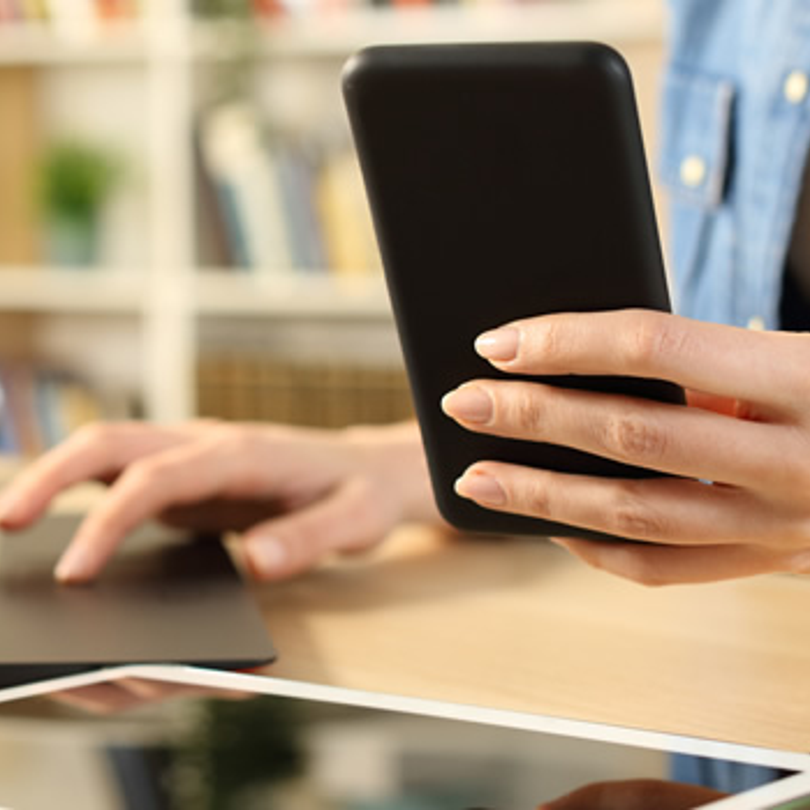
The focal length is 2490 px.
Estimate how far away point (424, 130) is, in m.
0.652
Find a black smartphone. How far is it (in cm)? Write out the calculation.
Location: (505, 227)
Edge pixels: (496, 42), (519, 533)
Size in the image = sqrt((519 - 496)^2 + (533 - 42)^2) = 492 px
True size: about 12.8 cm
Distance from the camera = focal length * true size / size in the image = 2490 * 12.8 / 492 = 64.8 cm
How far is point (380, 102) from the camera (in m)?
0.651
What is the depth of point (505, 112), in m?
0.642
